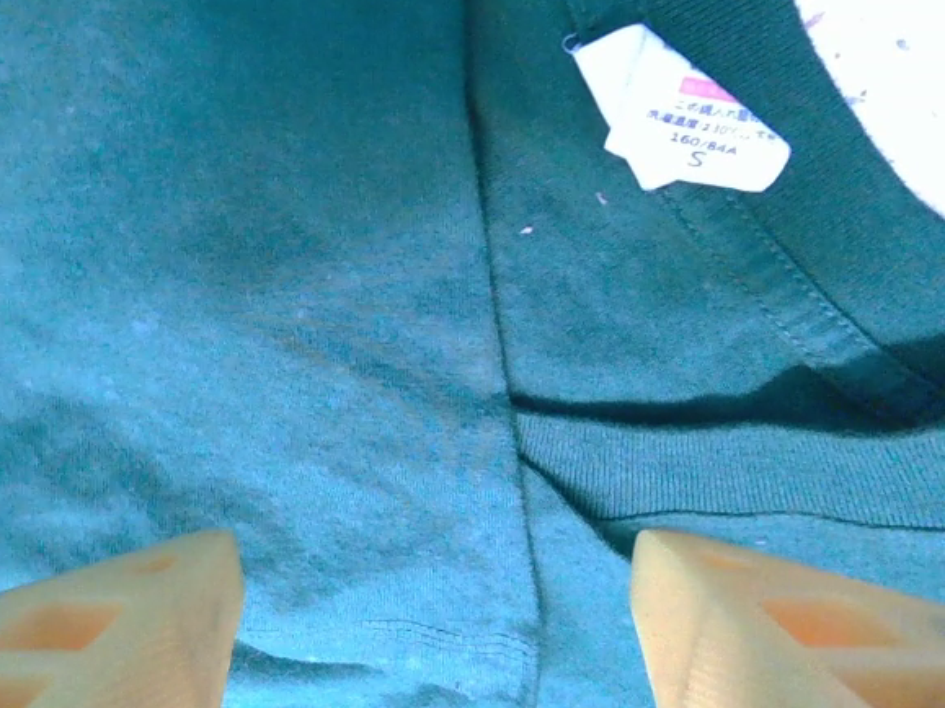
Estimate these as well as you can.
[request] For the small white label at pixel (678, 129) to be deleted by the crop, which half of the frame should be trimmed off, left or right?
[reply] Right.
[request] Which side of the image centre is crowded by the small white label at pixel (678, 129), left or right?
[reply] Right.
